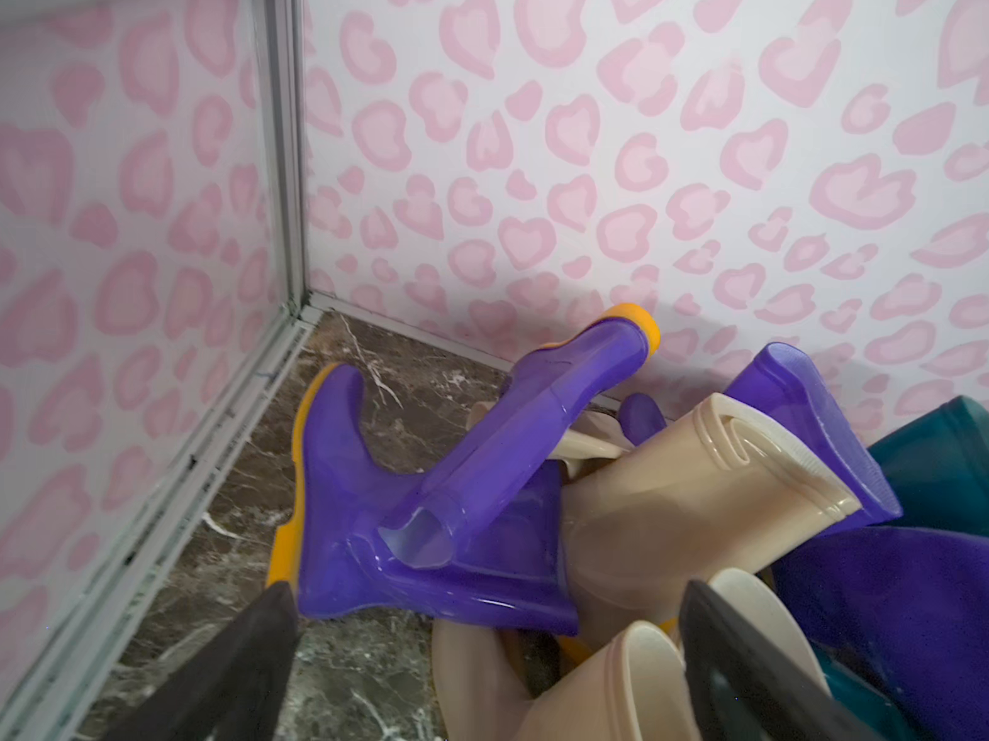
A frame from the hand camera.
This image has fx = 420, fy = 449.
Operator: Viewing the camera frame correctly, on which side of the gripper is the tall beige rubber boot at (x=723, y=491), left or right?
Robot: Right
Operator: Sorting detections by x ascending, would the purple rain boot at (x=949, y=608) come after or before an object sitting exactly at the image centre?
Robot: After
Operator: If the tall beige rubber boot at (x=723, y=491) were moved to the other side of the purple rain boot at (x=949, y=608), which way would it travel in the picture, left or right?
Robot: Right
